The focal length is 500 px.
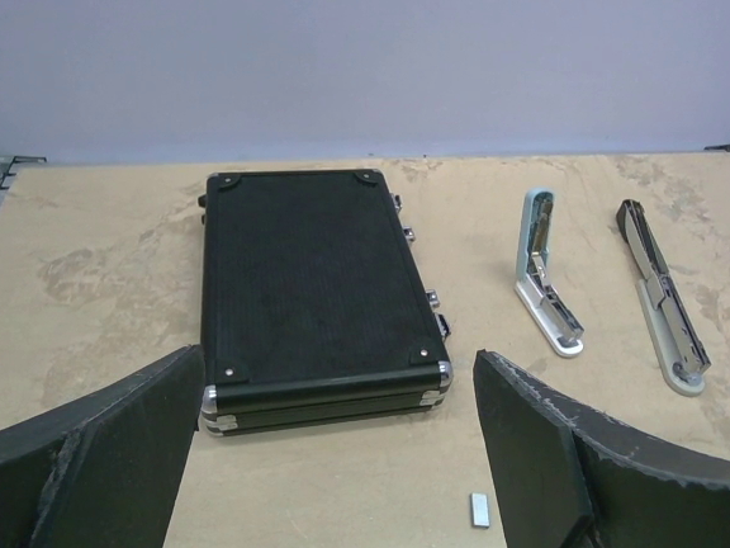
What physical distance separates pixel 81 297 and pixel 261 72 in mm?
351

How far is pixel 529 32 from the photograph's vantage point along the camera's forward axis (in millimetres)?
658

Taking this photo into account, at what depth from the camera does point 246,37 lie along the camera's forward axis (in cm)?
60.2

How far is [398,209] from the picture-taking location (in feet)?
2.015

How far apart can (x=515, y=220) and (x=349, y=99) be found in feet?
0.918

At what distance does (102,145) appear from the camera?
66.8cm

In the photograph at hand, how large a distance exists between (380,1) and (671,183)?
0.515m

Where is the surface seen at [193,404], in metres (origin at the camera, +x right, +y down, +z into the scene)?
(-0.047, 0.036, 0.136)

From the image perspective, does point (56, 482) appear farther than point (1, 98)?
No

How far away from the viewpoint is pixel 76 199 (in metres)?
0.598

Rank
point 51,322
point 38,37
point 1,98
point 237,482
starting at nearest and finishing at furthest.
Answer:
1. point 237,482
2. point 51,322
3. point 38,37
4. point 1,98

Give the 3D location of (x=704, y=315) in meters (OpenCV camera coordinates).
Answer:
(0.390, 0.047, 0.560)

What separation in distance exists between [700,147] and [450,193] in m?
0.518

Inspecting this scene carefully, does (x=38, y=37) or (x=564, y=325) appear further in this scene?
(x=38, y=37)

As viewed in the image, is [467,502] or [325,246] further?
[325,246]

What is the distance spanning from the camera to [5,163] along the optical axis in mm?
657

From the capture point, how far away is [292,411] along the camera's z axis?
1.287ft

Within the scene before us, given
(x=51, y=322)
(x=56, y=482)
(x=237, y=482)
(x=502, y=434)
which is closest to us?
(x=56, y=482)

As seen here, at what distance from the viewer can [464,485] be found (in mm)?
400

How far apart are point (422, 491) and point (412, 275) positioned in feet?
0.627

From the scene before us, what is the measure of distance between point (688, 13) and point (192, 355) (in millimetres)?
827

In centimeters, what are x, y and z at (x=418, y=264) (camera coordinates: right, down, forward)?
(6.3, -1.1, 57.6)

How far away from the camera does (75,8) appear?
1.802 ft
